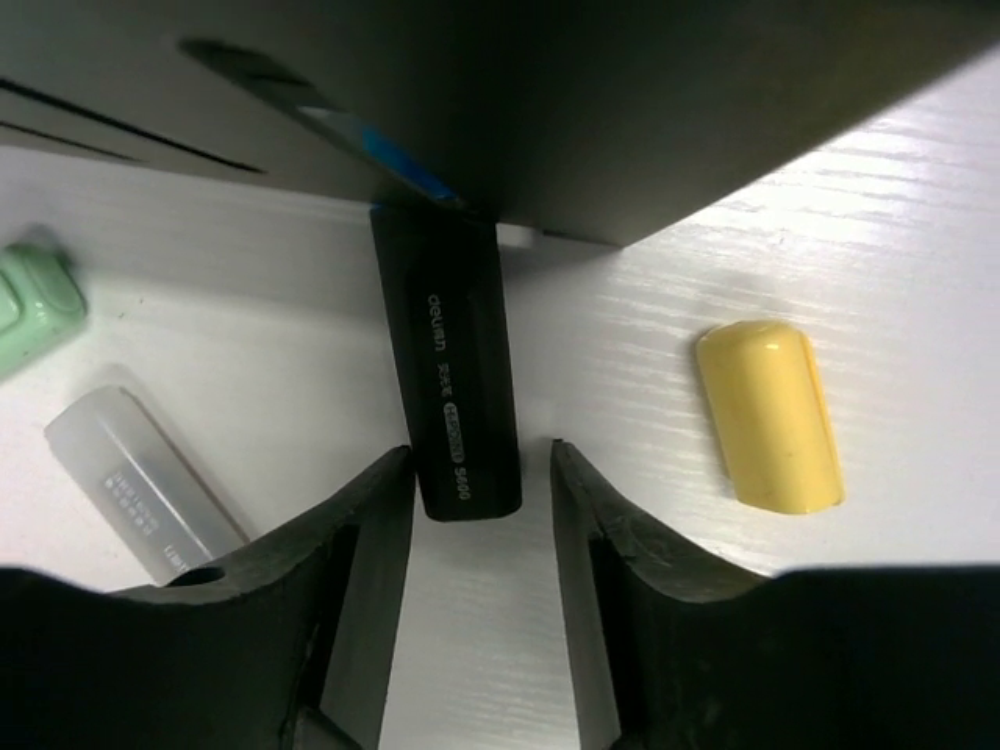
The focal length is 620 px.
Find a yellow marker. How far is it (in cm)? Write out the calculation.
Position in the image: (758, 363)
Opposite edges: (746, 322), (794, 513)
Apparent size = sqrt((794 - 746)^2 + (513 - 322)^2) = 197 px
True size: about 4.2 cm
Depth = focal length * true size / apparent size = 620 * 4.2 / 197 = 13.2 cm
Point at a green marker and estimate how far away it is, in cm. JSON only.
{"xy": [42, 311], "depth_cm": 14.4}
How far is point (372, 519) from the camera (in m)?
0.102
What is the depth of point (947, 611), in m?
0.033
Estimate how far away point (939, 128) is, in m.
0.131
